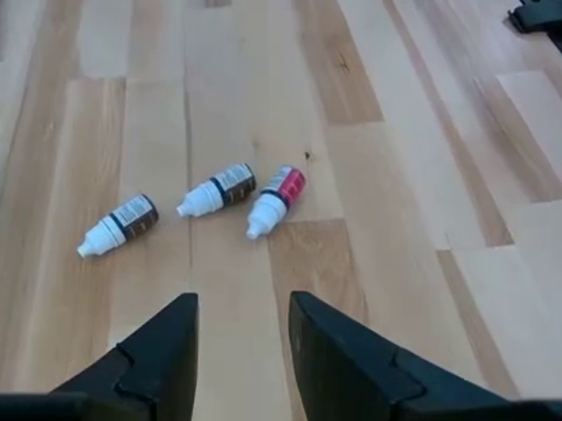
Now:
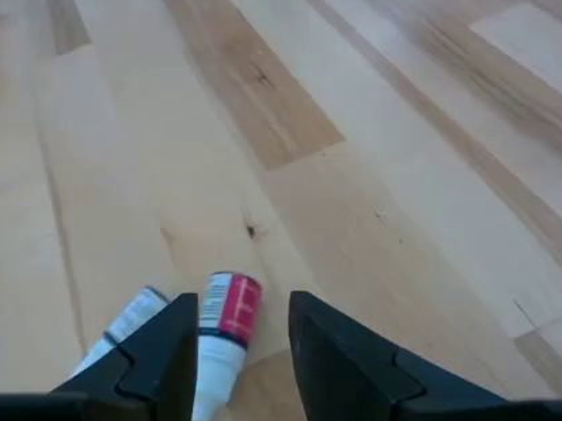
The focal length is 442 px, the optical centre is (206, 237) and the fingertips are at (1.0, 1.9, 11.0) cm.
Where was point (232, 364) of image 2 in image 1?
[278, 213]
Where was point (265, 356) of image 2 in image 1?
[295, 221]
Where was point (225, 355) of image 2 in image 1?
[276, 205]
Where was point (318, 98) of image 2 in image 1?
[377, 90]
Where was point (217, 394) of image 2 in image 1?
[266, 223]
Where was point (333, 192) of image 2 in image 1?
[365, 149]
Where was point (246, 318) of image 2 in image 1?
[293, 193]
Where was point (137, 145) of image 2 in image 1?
[248, 85]
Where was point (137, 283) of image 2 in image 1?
[232, 162]
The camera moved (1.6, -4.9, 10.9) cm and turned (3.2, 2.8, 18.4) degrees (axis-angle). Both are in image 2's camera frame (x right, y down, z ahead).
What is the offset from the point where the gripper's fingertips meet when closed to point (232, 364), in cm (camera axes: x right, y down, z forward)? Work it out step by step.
Same point in image 1: (278, 213)
Lens distortion: small
Without the rotation = (278, 213) rotated by (-3.2, -2.8, -18.4) degrees = (249, 219)
Parallax in y = 219 − 364 = -145 px
Pixels from centre = 219 − 237 = -18 px
Depth = (focal length × move down − pixels from centre × move ahead) / parallax = (442 × (-4.9) − (-18) × 10.9) / (-145) = (-2165.8 − (-196.2)) / (-145) = -1969.6 / (-145) = 13.6 cm
Right of the camera = (x − centre x) × depth / focal length = (232 − 206) × 13.6 / 442 = 0.8 cm
Down from the camera = (y − centre y) × depth / focal length = (364 − 237) × 13.6 / 442 = 3.9 cm
Offset = (right, down, depth) − fingertips = (0.8, 3.9, 13.6) − (1.0, 1.9, 11.0) = (-0.2, 2.0, 2.6) cm
Between the fingers? no
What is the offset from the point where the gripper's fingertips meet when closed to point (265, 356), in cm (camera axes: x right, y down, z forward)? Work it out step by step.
Same point in image 1: (295, 221)
Lens distortion: small
Without the rotation = (295, 221) rotated by (-3.2, -2.8, -18.4) degrees = (267, 222)
Parallax in y = 222 − 356 = -134 px
Pixels from centre = 222 − 237 = -15 px
Depth = (focal length × move down − pixels from centre × move ahead) / parallax = (442 × (-4.9) − (-15) × 10.9) / (-134) = (-2165.8 − (-163.5)) / (-134) = -2002.3 / (-134) = 14.9 cm
Right of the camera = (x − centre x) × depth / focal length = (265 − 206) × 14.9 / 442 = 2.0 cm
Down from the camera = (y − centre y) × depth / focal length = (356 − 237) × 14.9 / 442 = 4.0 cm
Offset = (right, down, depth) − fingertips = (2.0, 4.0, 14.9) − (1.0, 1.9, 11.0) = (1.0, 2.1, 3.9) cm
Between the fingers? no
